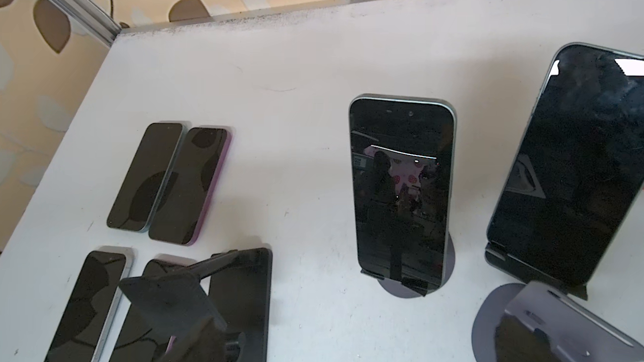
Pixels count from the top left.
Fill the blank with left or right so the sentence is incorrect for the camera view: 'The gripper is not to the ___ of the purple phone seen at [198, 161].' right
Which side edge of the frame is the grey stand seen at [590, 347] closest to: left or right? right
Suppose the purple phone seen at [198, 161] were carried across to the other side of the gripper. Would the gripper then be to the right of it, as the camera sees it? no
